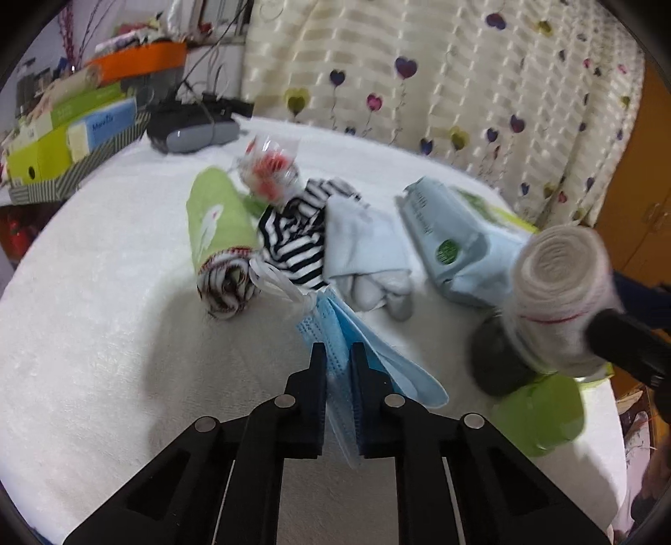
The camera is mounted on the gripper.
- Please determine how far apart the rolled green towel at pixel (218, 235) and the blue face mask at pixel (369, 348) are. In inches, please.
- 3.7 in
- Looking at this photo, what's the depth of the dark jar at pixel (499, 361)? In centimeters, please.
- 14.4 cm
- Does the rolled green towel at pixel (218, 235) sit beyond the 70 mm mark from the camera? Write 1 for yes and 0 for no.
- 1
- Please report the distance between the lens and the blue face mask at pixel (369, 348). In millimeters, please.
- 113 mm
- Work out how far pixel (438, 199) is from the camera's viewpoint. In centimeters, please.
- 23.0 cm
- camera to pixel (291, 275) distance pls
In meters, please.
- 0.181 m
